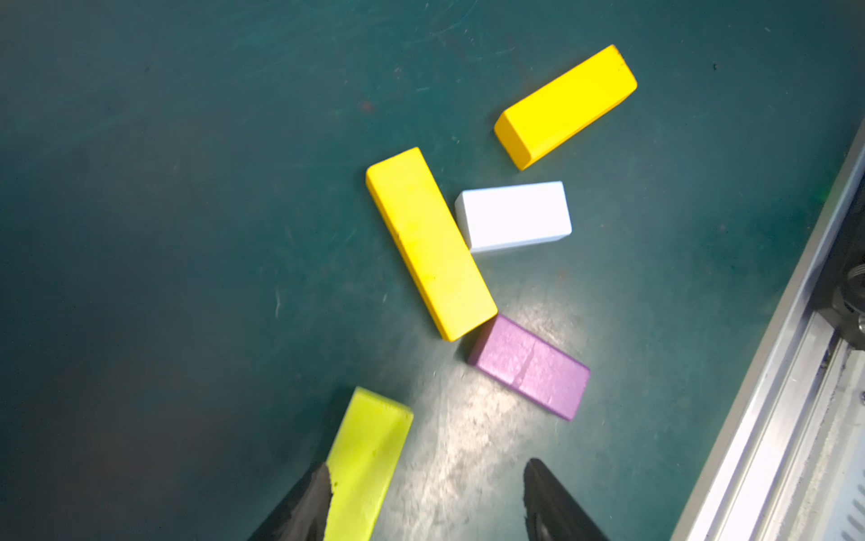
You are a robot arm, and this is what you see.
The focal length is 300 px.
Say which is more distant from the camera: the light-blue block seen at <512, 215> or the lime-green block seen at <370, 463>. The light-blue block
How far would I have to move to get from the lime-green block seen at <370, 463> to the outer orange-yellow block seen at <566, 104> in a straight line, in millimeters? Roughly 200mm
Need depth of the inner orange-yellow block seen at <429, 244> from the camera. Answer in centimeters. Roughly 15.0cm
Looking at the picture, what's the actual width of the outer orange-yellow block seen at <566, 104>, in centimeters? Roughly 3.0cm
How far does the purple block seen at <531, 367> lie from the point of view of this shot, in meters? Roughly 0.153m
